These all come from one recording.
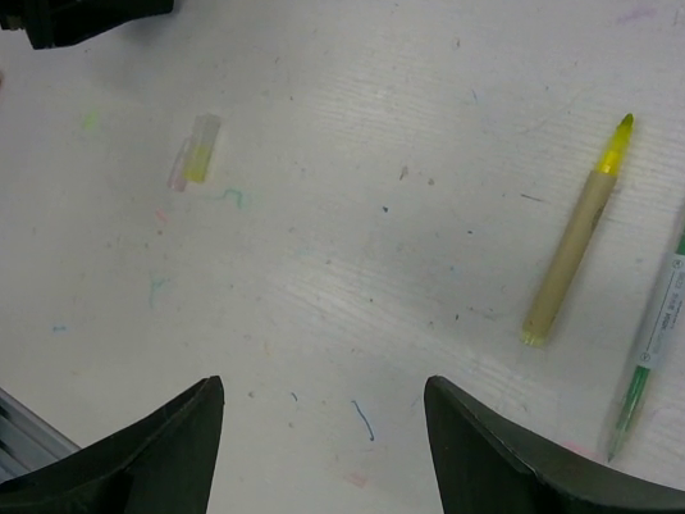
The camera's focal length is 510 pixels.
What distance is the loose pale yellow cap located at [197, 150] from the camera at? ~31.5 centimeters
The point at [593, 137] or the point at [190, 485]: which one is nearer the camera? the point at [190, 485]
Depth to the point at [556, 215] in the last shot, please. ~22.9 centimeters
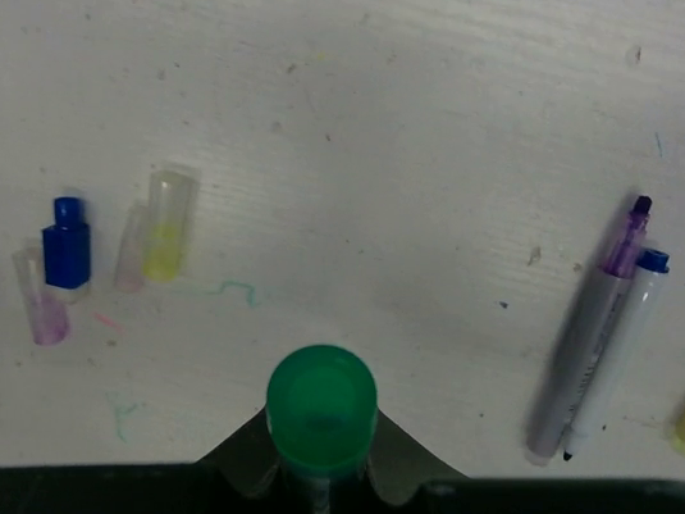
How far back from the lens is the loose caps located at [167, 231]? ~18.5 centimeters
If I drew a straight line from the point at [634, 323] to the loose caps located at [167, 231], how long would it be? ~16.7 centimeters
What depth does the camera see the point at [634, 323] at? ~17.1 centimeters
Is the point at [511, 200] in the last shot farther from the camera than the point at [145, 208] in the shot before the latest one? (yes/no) no
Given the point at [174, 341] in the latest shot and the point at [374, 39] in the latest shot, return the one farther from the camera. the point at [174, 341] in the latest shot
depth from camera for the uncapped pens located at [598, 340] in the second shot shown ~17.3 centimeters
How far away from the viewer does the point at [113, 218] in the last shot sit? ~18.7 centimeters
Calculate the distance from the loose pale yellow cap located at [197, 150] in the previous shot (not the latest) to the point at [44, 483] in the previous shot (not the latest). ~27.5 centimeters
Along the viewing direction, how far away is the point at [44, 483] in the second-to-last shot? ~6.2 centimeters
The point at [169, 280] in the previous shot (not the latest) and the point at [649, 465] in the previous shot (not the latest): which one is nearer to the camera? the point at [649, 465] in the previous shot (not the latest)
